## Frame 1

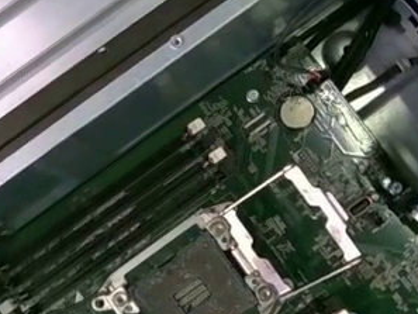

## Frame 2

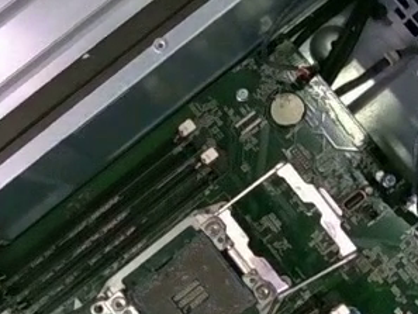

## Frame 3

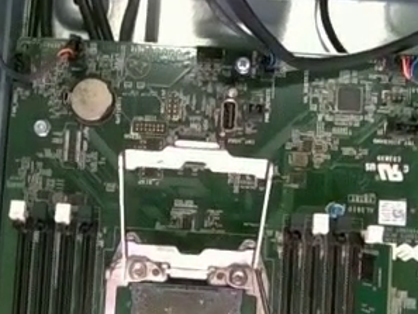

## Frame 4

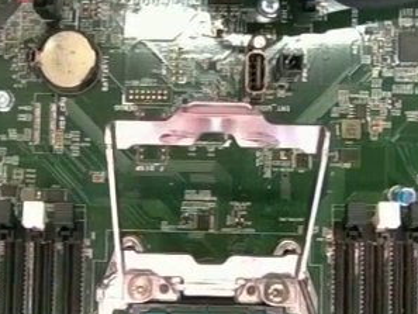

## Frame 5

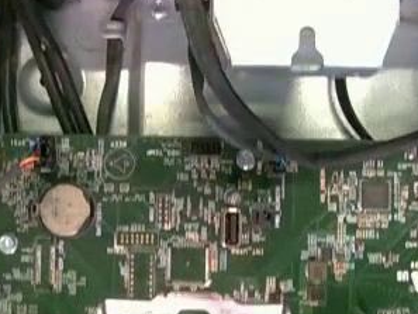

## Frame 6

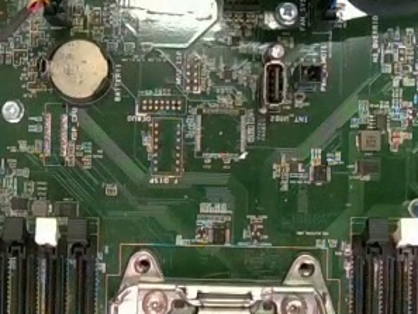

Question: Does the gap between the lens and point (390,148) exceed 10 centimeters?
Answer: yes

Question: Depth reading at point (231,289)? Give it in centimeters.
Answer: 18.5

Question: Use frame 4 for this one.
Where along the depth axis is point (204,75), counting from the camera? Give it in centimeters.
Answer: 20.0

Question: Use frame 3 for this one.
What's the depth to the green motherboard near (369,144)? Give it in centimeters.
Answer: 26.9

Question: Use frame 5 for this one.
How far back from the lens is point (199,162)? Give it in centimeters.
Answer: 22.3

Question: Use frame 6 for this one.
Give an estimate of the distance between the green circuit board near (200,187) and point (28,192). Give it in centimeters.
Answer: 5.9

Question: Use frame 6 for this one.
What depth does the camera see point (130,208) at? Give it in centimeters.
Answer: 19.1

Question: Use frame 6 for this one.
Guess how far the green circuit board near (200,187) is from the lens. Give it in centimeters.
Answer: 19.2

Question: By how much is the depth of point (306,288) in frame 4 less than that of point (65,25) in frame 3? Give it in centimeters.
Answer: 9.8

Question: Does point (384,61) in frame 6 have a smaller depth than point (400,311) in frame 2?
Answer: yes

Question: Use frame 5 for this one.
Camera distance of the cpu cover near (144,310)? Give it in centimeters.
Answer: 21.7

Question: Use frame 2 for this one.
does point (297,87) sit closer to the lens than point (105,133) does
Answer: no

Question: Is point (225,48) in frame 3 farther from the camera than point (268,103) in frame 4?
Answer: yes

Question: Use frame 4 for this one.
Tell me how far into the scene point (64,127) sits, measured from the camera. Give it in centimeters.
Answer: 19.7

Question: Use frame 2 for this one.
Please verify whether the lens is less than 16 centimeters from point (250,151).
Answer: no

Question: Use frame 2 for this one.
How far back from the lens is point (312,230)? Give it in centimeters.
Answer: 33.2

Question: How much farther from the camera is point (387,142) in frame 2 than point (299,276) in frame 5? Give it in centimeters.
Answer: 13.2

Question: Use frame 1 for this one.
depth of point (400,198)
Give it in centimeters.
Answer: 33.6

